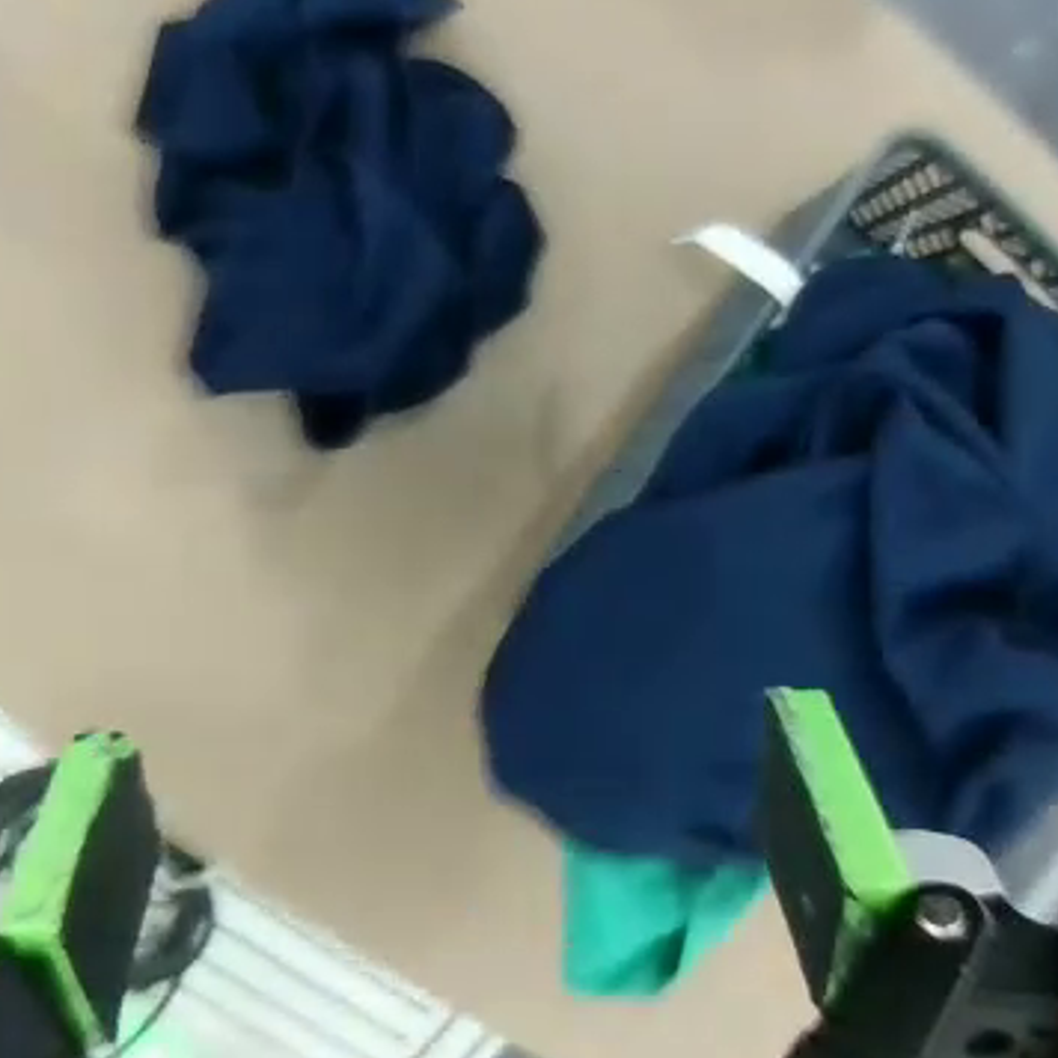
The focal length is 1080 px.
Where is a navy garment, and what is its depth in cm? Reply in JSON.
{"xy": [364, 236], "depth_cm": 44.5}
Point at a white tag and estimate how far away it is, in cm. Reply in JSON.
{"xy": [747, 251], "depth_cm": 42.8}
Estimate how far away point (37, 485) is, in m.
0.519
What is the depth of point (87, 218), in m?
0.511
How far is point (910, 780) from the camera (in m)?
0.339
